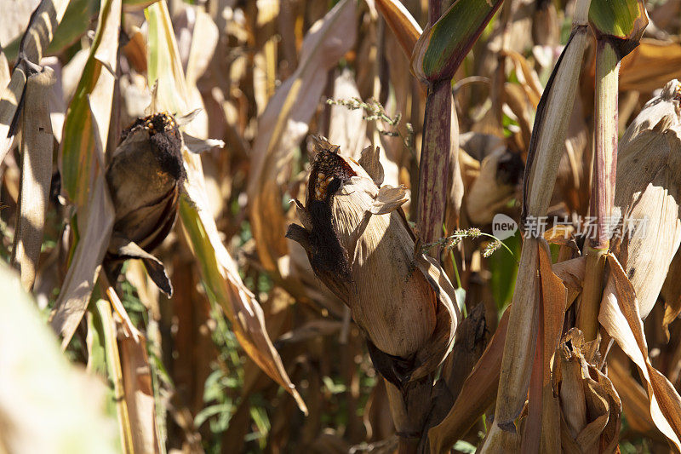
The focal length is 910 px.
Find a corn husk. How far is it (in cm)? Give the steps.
Location: (375, 261)
Endpoints: (316, 140), (432, 369)
Size in pixels = √((432 − 316)² + (369 − 140)²) = 257 px
Actual size ≈ 20.6 cm
Distance from the camera = focal length × actual size ÷ size in pixels = 910 × 20.6 ÷ 257 = 72.9 cm
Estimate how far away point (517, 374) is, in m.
0.710
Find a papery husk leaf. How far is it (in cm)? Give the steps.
Location: (530, 249)
Endpoints: (500, 450), (578, 3)
Size in pixels = √((578 − 500)² + (450 − 3)²) = 454 px
Actual size ≈ 35.3 cm
Distance from the camera = focal length × actual size ÷ size in pixels = 910 × 35.3 ÷ 454 = 70.8 cm
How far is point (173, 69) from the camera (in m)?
0.950
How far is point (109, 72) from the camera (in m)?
0.860
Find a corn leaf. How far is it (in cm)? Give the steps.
Location: (34, 175)
Endpoints: (25, 288), (46, 68)
Size in pixels = √((46 − 25)² + (288 − 68)²) = 221 px
Actual size ≈ 19.1 cm
Distance from the camera = focal length × actual size ÷ size in pixels = 910 × 19.1 ÷ 221 = 78.6 cm
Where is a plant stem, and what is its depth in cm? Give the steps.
Location: (600, 187)
Endpoints: (587, 341), (610, 44)
Size in pixels = √((610 − 587)² + (341 − 44)²) = 298 px
Actual size ≈ 23.2 cm
Distance from the camera = focal length × actual size ÷ size in pixels = 910 × 23.2 ÷ 298 = 70.8 cm
